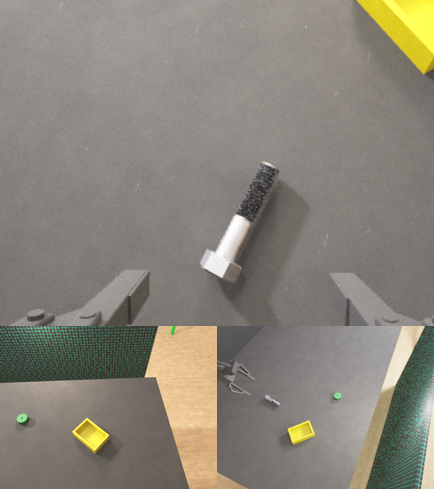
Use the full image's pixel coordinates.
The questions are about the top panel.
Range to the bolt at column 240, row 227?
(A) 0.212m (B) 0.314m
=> B
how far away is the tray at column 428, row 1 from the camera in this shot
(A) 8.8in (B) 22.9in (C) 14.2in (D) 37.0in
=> C
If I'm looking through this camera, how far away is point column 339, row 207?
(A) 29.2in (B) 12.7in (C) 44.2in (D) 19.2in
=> B
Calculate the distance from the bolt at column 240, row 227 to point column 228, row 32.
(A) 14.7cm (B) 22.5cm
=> B
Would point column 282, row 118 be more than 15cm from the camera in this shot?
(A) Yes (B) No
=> A
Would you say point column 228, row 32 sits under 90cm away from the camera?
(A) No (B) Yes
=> B
